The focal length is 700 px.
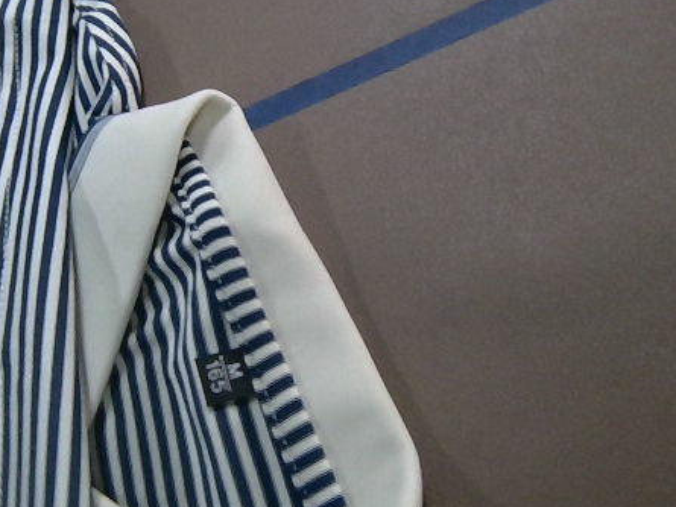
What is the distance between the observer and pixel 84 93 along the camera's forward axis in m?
0.237

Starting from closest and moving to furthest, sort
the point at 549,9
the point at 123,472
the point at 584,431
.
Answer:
the point at 584,431 → the point at 123,472 → the point at 549,9

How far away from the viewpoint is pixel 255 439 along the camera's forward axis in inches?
7.33

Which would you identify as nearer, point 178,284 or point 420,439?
point 420,439

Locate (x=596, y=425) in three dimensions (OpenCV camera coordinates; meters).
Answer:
(0.063, 0.042, 0.174)

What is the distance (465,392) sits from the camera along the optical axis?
0.185 meters

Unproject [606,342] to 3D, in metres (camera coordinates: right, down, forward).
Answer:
(0.068, 0.022, 0.180)

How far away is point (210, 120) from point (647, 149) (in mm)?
126

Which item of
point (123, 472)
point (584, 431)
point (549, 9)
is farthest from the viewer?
point (549, 9)

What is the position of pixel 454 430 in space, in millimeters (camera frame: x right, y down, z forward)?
(30, 45, 182)

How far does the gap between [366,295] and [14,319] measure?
0.104 m

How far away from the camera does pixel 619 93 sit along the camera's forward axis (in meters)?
0.201

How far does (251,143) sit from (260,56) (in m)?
0.042

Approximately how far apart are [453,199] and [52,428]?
0.130 meters

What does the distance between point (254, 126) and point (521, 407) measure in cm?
12.0

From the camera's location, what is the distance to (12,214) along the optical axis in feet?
0.715

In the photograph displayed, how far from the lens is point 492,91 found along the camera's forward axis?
211 mm

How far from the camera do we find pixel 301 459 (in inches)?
7.12

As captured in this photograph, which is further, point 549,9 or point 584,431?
point 549,9

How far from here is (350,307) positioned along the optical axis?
0.658 ft

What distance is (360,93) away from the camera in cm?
22.3

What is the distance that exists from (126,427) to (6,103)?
120mm

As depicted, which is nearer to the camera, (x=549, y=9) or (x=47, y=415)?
(x=47, y=415)
